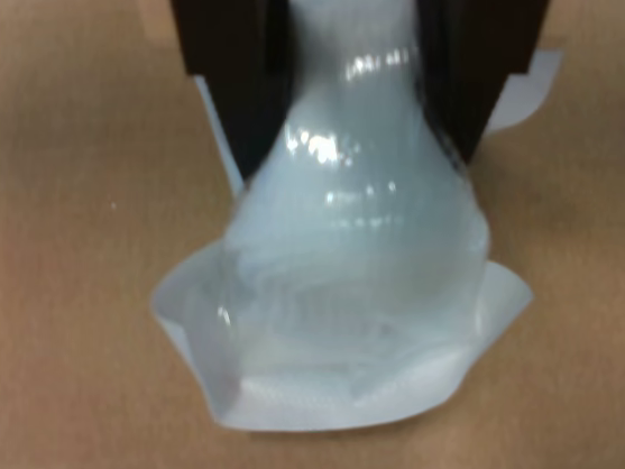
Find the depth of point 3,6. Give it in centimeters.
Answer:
Seen from the camera, point 3,6 lies at a depth of 15.3 cm.
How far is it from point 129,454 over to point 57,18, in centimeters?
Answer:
Measured point to point, point 129,454 and point 57,18 are 9.4 cm apart.
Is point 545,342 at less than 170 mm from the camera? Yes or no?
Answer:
Yes.
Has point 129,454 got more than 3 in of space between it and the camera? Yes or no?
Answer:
Yes.
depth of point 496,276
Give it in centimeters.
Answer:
The z-distance from the camera to point 496,276 is 12.1 cm.
